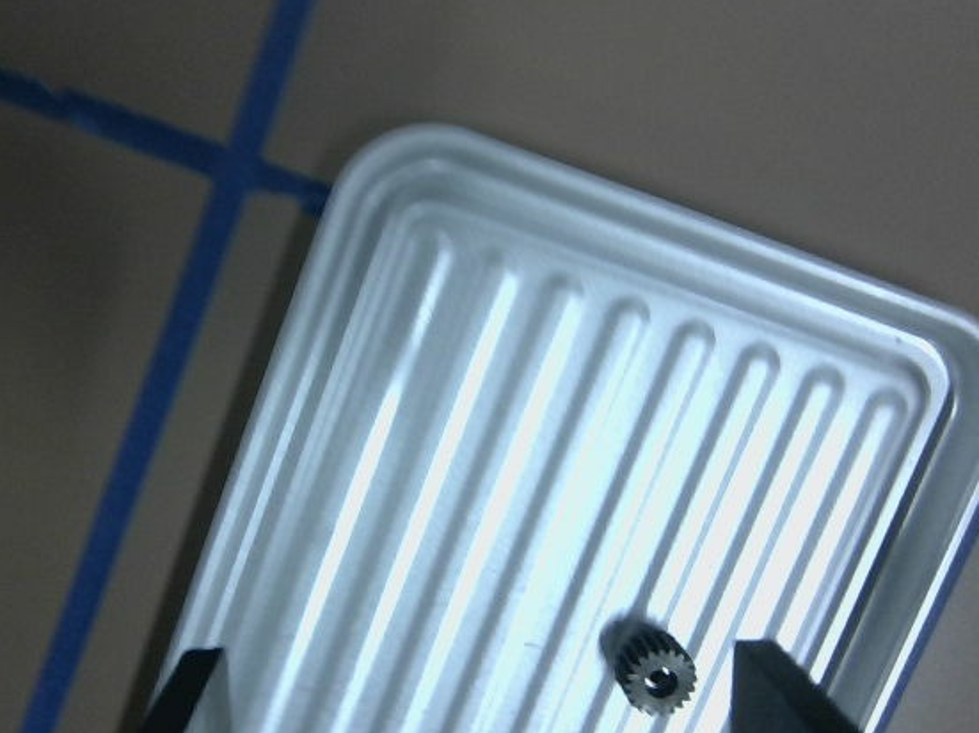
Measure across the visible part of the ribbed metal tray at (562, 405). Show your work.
True size ~ 20.3 cm
Opposite edges: (248, 424), (912, 659)
Size in the image = sqrt((912 - 248)**2 + (659 - 424)**2) = 704 px
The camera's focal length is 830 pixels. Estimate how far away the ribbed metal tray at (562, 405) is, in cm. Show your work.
Distance = focal length * true size / size in the image = 830 * 20.3 / 704 = 23.9 cm
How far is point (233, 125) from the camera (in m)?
0.229
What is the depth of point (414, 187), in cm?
22.9
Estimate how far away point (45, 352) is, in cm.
23.6
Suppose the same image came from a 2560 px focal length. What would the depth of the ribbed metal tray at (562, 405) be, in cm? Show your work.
Distance = focal length * true size / size in the image = 2560 * 20.3 / 704 = 73.8 cm
